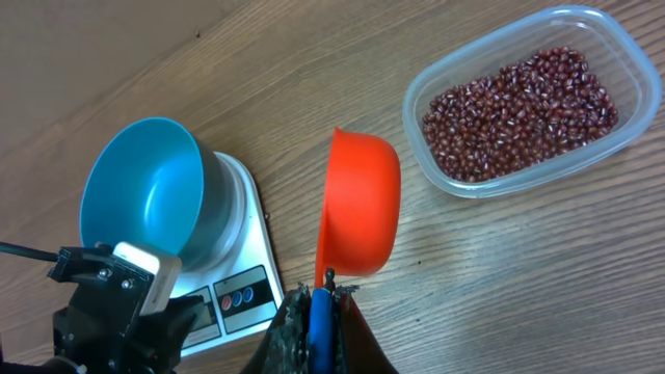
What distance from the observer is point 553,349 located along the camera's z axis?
0.861 ft

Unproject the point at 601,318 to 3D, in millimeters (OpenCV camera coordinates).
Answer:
(208, 102, 256)

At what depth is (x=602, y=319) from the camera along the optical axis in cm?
25.6

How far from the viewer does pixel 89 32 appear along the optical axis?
468mm

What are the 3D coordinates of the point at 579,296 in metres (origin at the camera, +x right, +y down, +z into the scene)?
(0.197, 0.088, 0.264)

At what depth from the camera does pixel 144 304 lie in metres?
0.219

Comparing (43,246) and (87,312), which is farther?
(43,246)

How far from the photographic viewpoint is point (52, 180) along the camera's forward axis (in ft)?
1.871

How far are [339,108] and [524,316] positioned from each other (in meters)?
0.271

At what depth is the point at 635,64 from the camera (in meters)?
0.225

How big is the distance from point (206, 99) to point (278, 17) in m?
0.151

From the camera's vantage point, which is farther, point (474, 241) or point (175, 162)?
point (175, 162)

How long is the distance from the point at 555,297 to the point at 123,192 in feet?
1.452

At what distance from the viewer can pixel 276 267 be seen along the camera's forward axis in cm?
37.0

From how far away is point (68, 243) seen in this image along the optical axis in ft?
1.689

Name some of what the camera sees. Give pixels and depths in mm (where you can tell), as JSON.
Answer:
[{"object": "beans", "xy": [515, 109], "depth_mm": 272}, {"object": "clear rounded-rectangular plastic tub", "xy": [623, 63]}, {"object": "bowl", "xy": [145, 191], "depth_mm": 400}, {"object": "glossy orange scoop", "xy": [360, 203]}]

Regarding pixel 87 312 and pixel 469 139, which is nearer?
pixel 87 312

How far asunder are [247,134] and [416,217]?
0.234 metres
